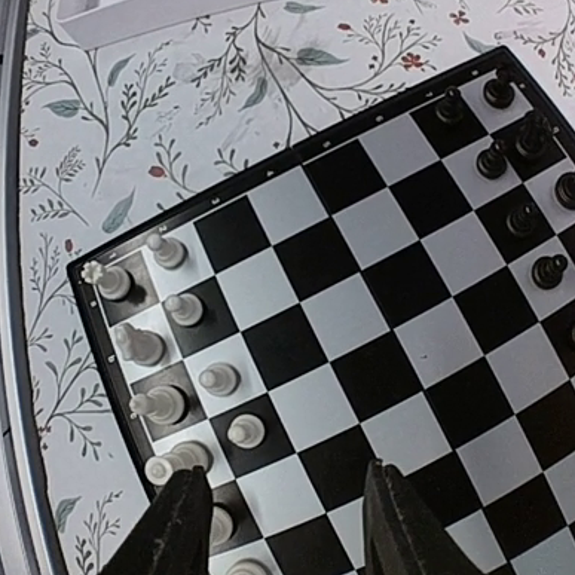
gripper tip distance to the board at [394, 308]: 14.5 centimetres.
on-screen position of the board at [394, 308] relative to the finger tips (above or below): Above.
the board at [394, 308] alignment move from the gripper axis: 5.3 centimetres to the right / 4.3 centimetres down.
